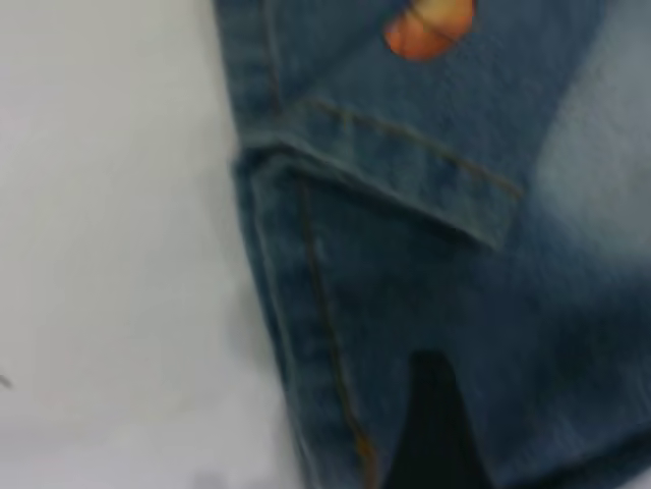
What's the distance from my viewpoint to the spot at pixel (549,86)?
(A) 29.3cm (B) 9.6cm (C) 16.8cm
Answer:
(C)
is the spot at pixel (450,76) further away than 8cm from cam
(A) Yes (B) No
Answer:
(A)
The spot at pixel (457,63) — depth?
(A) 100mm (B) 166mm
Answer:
(B)
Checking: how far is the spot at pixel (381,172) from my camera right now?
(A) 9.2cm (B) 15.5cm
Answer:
(B)
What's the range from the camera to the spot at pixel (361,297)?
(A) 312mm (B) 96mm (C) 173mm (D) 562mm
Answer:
(C)
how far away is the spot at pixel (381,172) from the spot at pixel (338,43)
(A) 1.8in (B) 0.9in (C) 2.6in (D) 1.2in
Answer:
(A)
